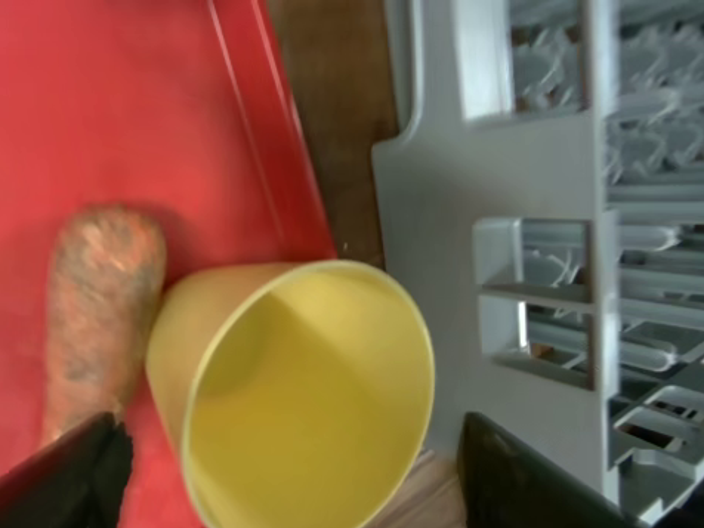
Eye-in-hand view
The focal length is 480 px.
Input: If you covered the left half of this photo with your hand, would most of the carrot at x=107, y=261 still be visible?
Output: no
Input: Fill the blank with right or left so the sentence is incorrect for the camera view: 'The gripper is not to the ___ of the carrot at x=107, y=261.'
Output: right
